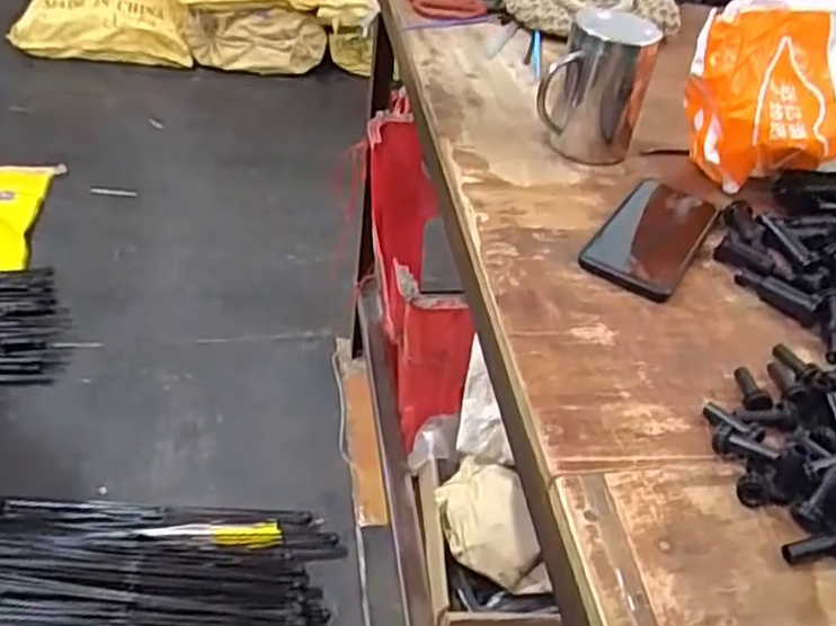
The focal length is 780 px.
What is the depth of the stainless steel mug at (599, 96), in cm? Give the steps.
Endpoints: (617, 10), (570, 159)
Real size ≈ 14.2 cm
Apparent size = sqrt((617 - 570)^2 + (159 - 10)^2) = 156 px
Distance from the camera = focal length * real size / apparent size = 780 * 14.2 / 156 = 71.0 cm
